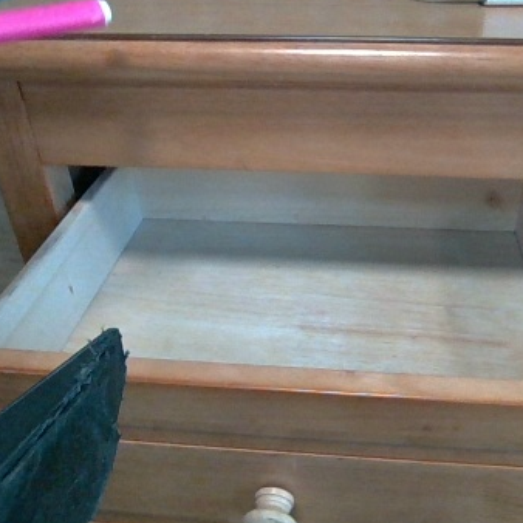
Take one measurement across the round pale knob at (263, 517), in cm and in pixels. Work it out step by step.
True size: about 2.1 cm
Endpoints: (243, 521), (289, 514)
Apparent size = sqrt((289 - 243)^2 + (521 - 514)^2) = 47 px
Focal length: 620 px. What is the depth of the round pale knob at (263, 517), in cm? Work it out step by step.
Distance from the camera = focal length * true size / apparent size = 620 * 2.1 / 47 = 27.7 cm
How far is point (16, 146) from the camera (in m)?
0.419
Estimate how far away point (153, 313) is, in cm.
44.5
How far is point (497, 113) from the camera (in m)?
0.373
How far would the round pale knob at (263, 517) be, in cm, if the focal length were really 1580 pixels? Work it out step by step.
Distance from the camera = focal length * true size / apparent size = 1580 * 2.1 / 47 = 70.6 cm
